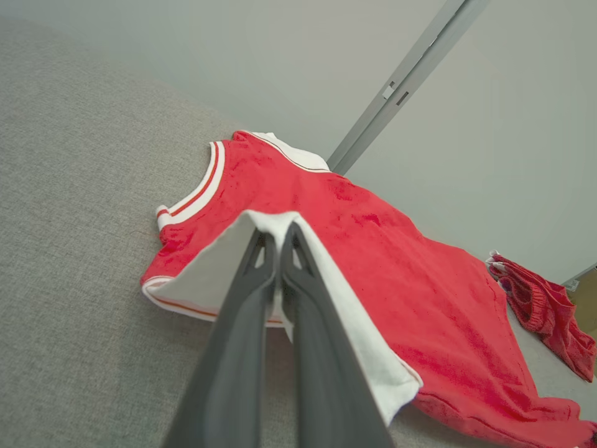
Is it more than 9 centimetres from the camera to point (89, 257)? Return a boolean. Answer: true
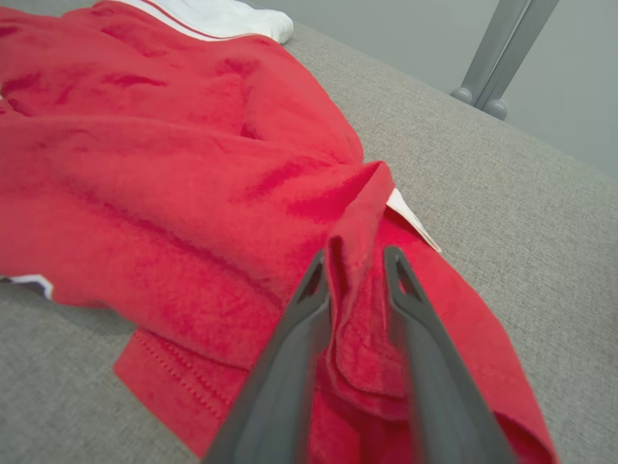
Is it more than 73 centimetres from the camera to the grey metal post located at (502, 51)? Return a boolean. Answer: false
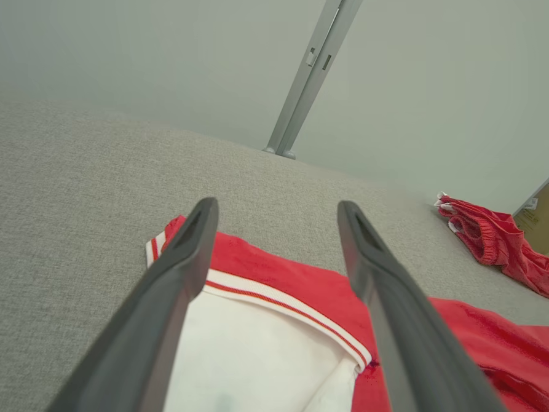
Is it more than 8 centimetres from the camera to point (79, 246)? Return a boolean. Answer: true
